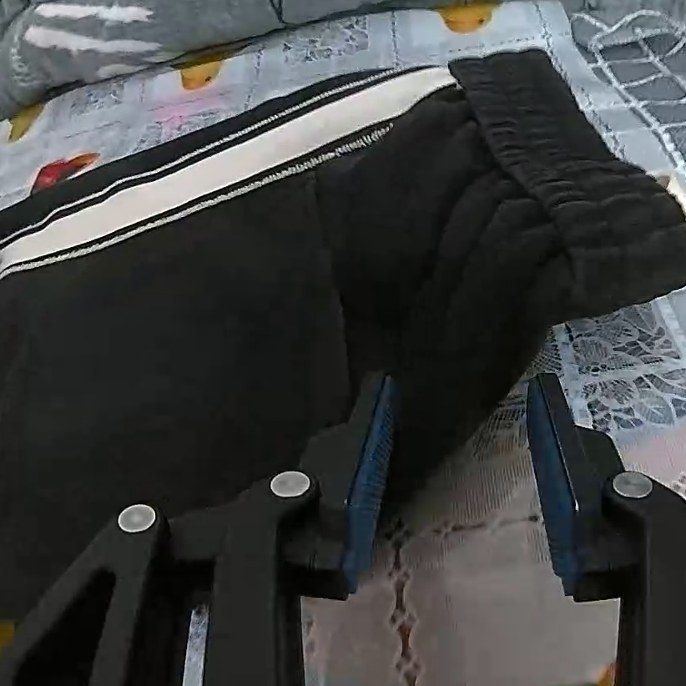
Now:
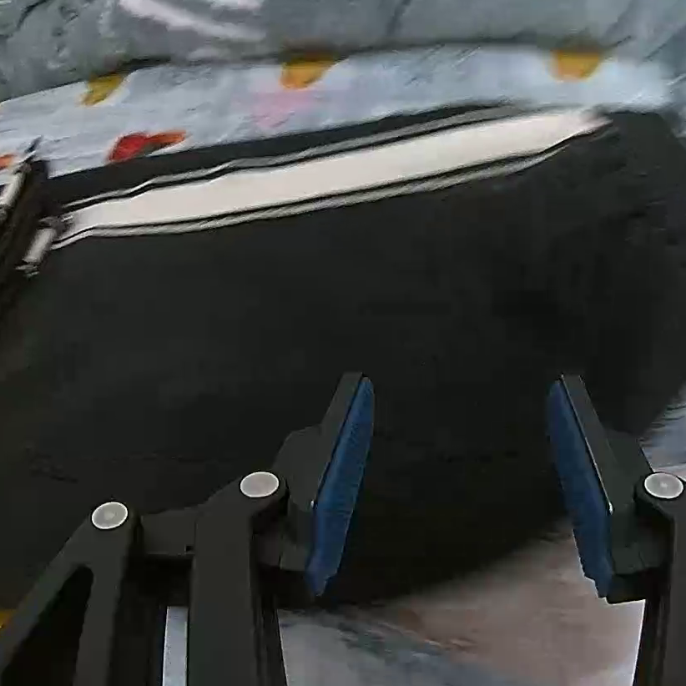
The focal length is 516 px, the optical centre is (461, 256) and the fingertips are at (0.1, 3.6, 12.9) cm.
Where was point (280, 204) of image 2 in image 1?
[166, 212]
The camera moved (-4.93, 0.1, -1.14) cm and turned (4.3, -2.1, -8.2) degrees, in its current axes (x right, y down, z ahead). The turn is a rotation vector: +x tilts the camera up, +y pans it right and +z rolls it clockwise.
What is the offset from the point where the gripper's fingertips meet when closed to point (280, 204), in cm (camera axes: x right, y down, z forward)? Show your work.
In image 1: (166, 212)
Lens distortion: too large to triangulate
Depth by eye ≈ 24.4 cm
Right of the camera ≈ -8.9 cm
Down from the camera ≈ -2.6 cm
From the fingertips = (right, down, depth) - fingertips = (-8.9, -2.6, 24.4) - (0.1, 3.6, 12.9) = (-9.0, -6.2, 11.5) cm
Would the fingertips close on that exact spot? no
